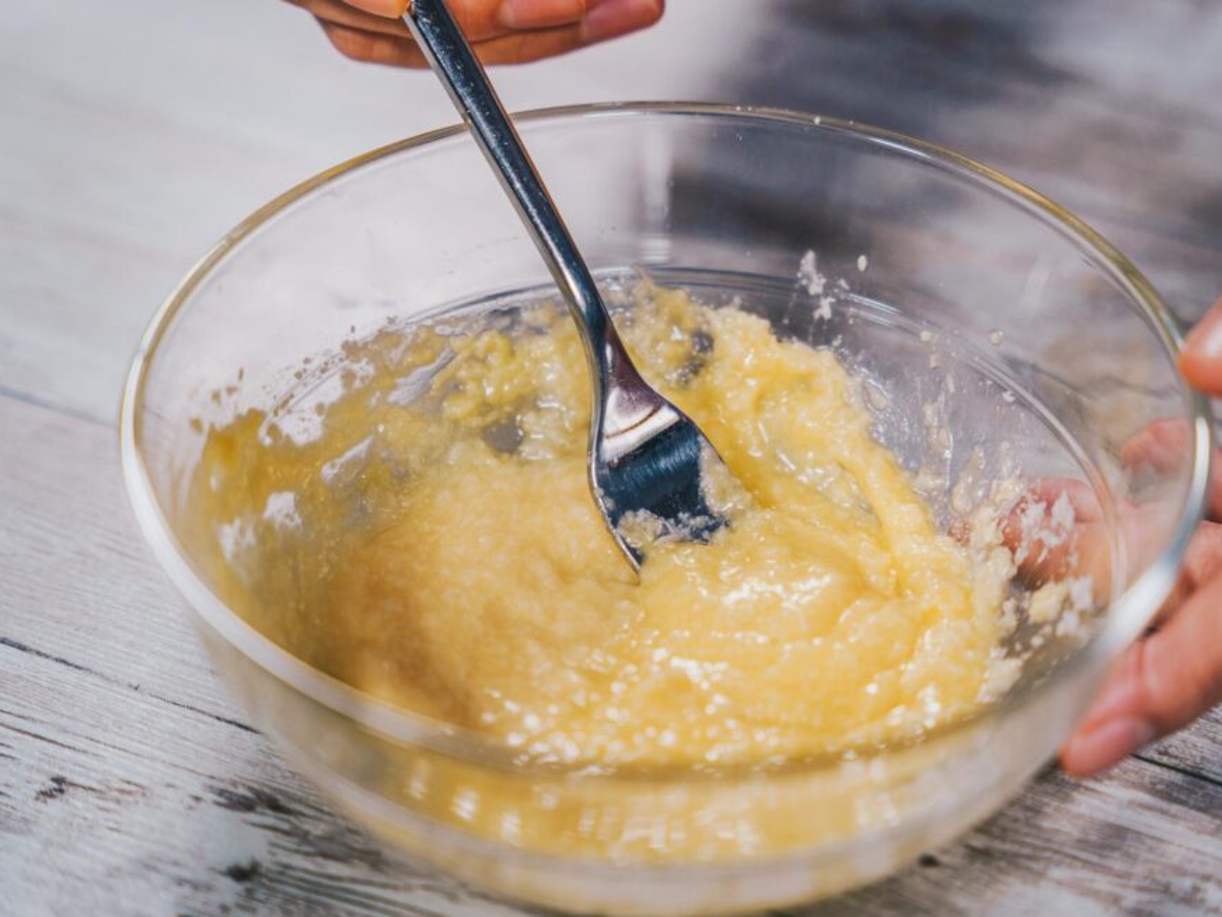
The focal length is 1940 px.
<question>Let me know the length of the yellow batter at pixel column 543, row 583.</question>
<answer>I make the yellow batter at pixel column 543, row 583 about 181 mm.</answer>
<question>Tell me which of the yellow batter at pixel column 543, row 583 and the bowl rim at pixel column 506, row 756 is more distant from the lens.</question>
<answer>That would be the yellow batter.</answer>
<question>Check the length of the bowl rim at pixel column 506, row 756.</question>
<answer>It comes to about 199 mm.</answer>
